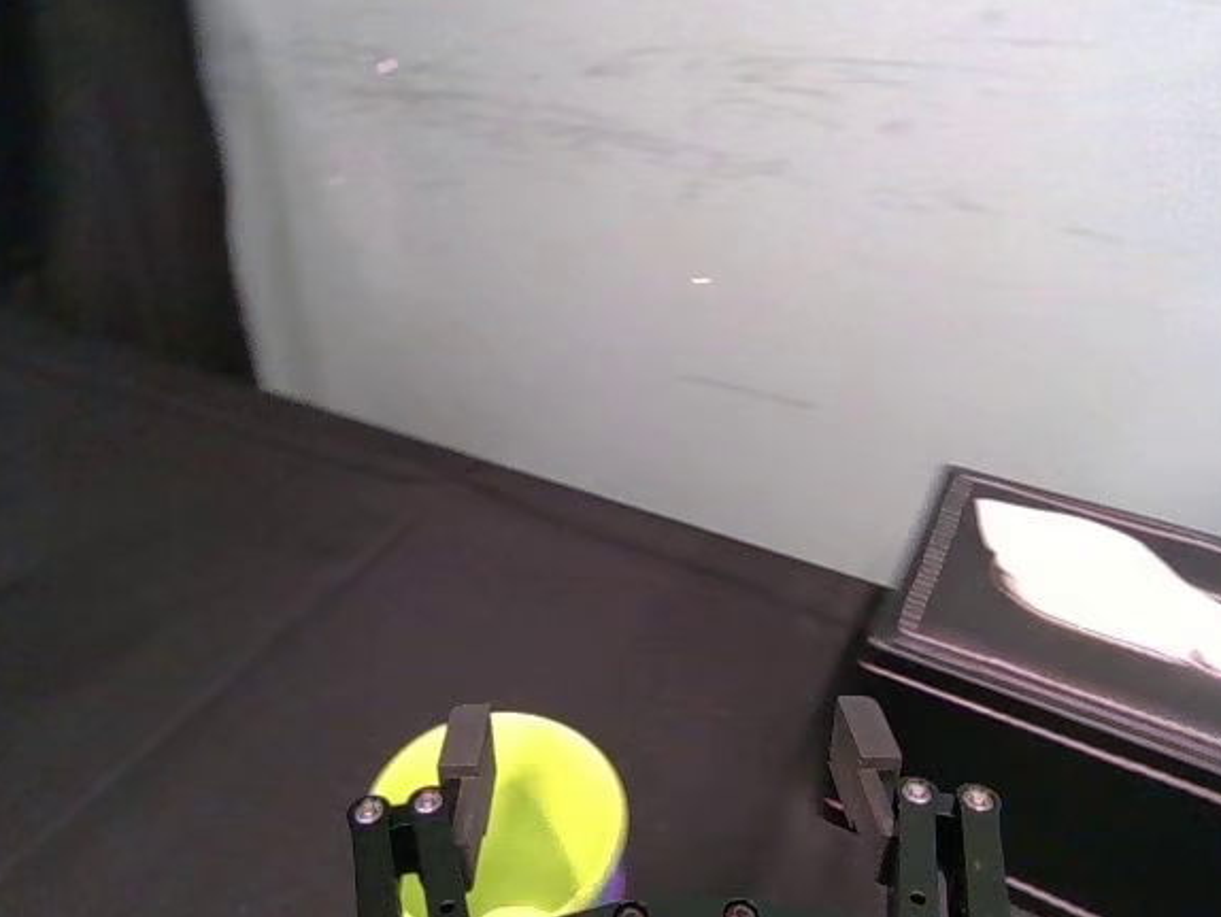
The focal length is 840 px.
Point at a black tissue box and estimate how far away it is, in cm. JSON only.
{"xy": [1134, 760], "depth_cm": 24.2}
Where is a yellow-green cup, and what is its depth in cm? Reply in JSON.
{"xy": [552, 849], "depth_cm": 24.1}
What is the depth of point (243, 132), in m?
0.854
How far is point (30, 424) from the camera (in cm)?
56.0
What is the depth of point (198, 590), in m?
0.427
